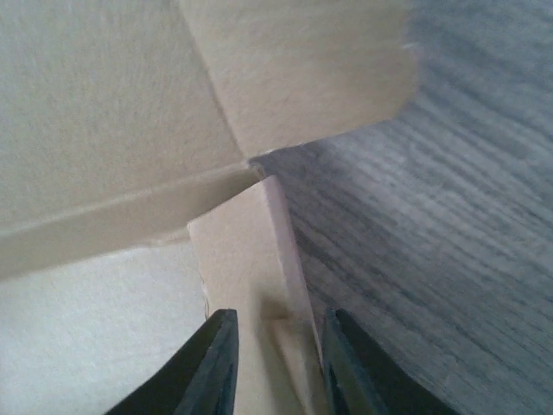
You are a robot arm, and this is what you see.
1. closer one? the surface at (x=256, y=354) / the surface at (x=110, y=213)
The surface at (x=256, y=354)
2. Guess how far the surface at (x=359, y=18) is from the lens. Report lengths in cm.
About 16.1 centimeters
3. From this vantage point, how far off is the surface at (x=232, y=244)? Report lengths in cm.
About 12.4 centimeters
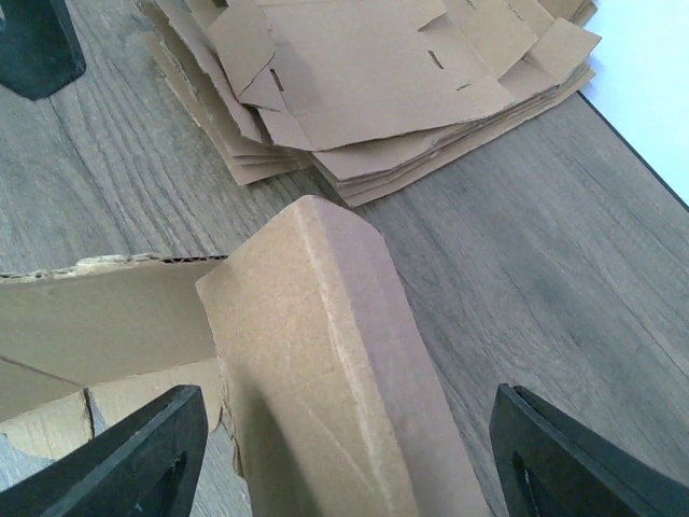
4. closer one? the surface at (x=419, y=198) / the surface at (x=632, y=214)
The surface at (x=419, y=198)
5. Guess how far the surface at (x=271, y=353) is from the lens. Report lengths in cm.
About 10.5 centimeters
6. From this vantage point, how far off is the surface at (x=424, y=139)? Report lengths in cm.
About 38.1 centimeters
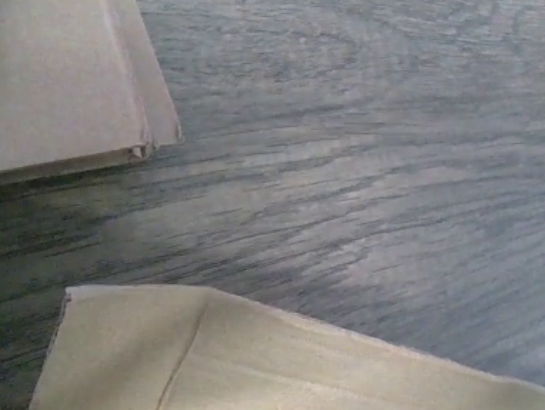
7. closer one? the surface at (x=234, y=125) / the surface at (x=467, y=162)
The surface at (x=234, y=125)
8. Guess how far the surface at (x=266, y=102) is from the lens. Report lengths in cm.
About 19.7 centimeters
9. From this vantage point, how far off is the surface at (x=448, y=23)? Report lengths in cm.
About 25.5 centimeters
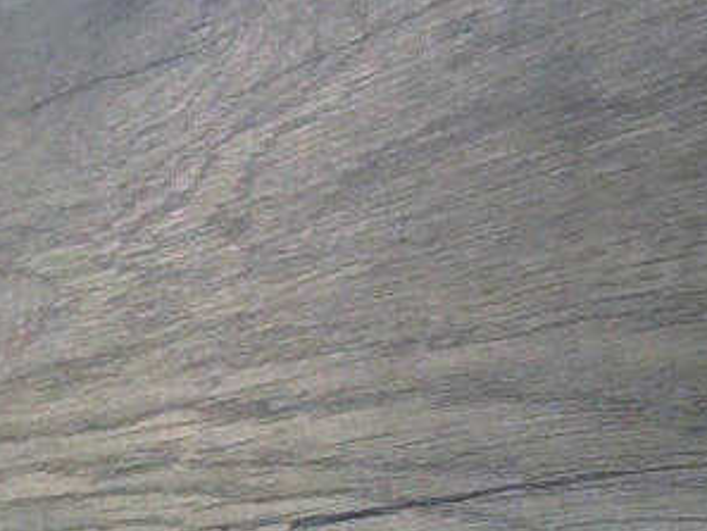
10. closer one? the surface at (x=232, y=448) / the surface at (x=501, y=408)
The surface at (x=501, y=408)
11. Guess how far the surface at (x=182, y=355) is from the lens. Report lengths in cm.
About 23.7 centimeters
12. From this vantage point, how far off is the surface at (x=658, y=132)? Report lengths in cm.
About 17.8 centimeters
